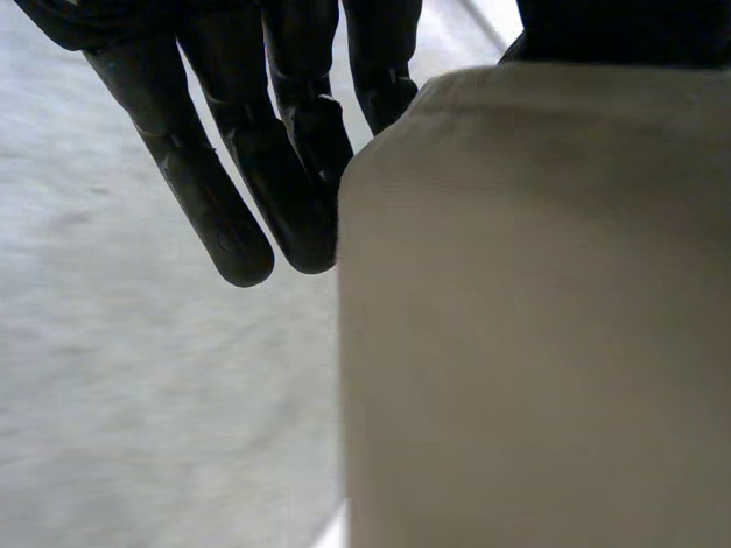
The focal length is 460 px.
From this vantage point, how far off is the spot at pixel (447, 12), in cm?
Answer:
210.4 cm
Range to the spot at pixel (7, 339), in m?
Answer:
0.524 m
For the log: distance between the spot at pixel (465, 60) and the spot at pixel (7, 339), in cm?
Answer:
195.4 cm
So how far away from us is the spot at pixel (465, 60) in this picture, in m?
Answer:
1.973 m
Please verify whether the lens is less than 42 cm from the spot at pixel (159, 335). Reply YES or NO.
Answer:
NO
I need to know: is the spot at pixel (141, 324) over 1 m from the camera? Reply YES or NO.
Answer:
NO
